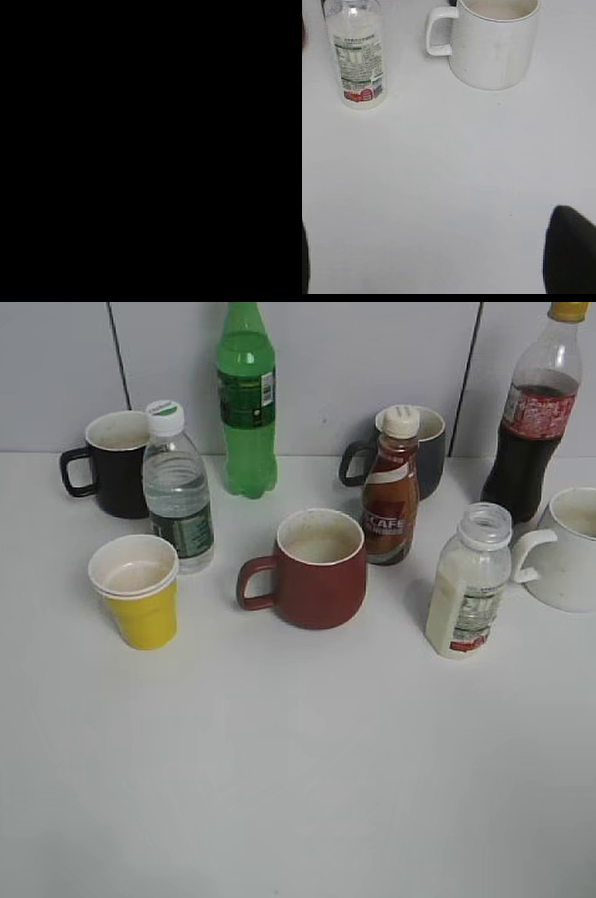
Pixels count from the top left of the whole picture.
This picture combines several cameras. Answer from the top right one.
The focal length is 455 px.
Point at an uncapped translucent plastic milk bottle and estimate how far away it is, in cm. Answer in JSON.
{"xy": [355, 34], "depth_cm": 39.0}
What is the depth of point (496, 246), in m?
0.374
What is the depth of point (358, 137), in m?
0.439
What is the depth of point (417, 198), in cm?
39.9
